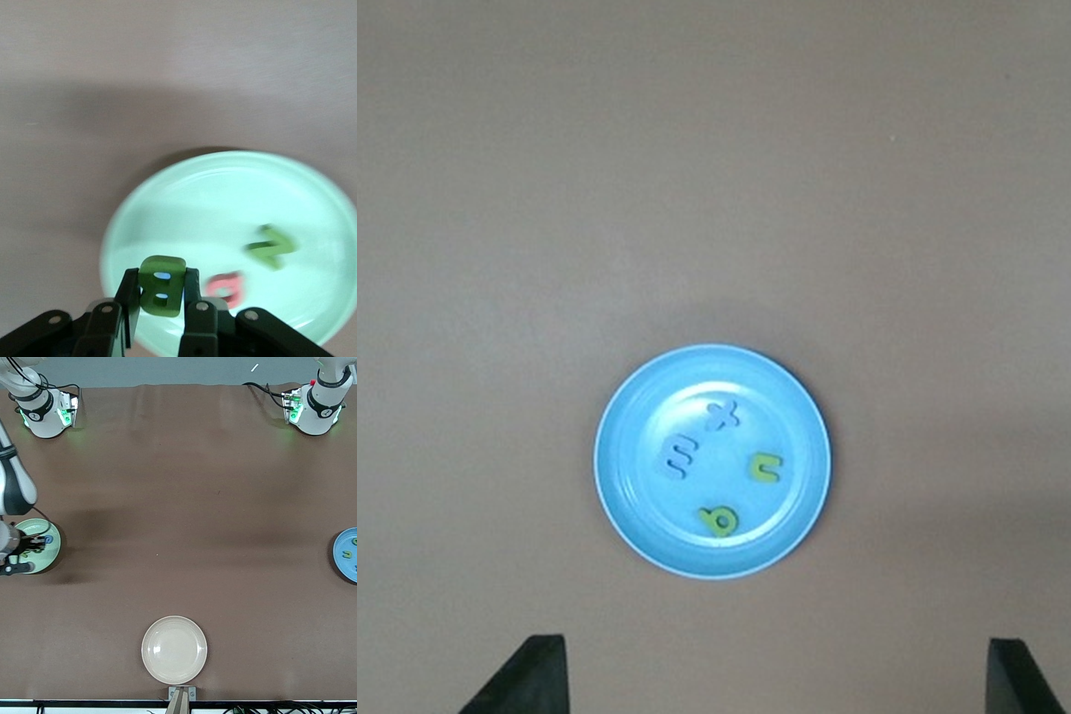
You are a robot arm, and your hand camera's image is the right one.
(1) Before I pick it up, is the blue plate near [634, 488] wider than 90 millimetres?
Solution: yes
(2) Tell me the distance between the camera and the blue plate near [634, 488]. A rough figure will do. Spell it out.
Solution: six hundred fifteen millimetres
